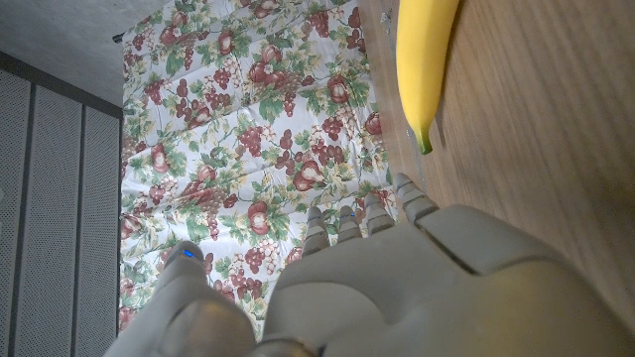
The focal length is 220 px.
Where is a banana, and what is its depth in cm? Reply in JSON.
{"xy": [427, 15], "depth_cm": 15.4}
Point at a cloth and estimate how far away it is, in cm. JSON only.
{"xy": [252, 139], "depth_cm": 70.2}
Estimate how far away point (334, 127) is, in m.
0.636
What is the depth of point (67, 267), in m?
1.130
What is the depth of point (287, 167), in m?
0.659
